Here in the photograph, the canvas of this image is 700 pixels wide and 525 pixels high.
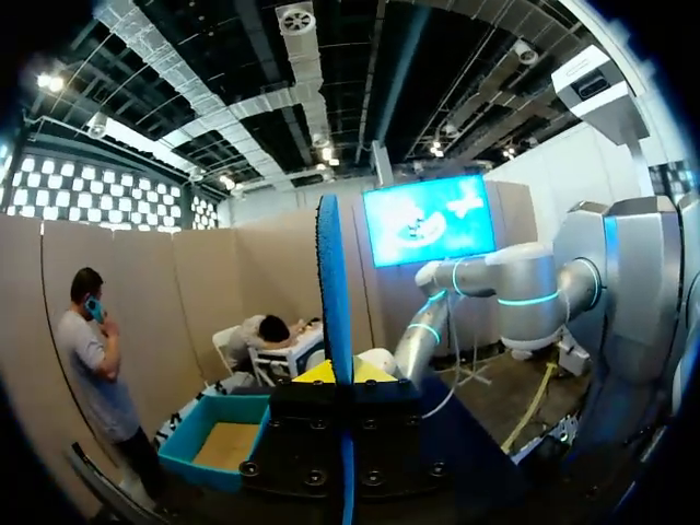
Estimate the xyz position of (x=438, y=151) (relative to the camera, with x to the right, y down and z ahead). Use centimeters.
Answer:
(313.7, -407.9, 693.2)

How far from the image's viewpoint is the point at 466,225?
65.75 inches

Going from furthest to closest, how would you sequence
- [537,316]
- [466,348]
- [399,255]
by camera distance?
[466,348], [399,255], [537,316]

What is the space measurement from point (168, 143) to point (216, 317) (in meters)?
4.629

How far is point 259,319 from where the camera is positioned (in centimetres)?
179.6

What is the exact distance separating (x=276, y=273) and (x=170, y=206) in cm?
625.0

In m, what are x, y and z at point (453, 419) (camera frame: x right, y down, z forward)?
(0.346, 0.498, 0.585)

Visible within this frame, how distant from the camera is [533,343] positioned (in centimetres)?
28.2

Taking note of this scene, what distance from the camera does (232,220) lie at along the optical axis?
8396 mm

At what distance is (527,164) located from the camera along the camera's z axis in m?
2.123

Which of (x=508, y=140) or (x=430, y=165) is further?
(x=430, y=165)

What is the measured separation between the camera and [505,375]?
64.22 inches

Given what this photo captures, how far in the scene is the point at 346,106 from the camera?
486.8cm

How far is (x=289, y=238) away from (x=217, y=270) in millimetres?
923

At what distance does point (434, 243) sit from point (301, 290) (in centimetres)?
143.6

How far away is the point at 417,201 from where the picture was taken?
5.772 feet

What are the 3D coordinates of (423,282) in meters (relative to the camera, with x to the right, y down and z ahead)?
(0.221, 0.043, 0.652)

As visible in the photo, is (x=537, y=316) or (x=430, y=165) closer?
(x=537, y=316)

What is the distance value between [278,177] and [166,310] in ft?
21.879

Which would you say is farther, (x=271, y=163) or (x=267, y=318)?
(x=271, y=163)

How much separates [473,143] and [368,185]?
13.887 feet

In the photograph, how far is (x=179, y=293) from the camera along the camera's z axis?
1933 mm

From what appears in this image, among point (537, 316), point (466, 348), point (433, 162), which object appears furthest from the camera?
point (433, 162)
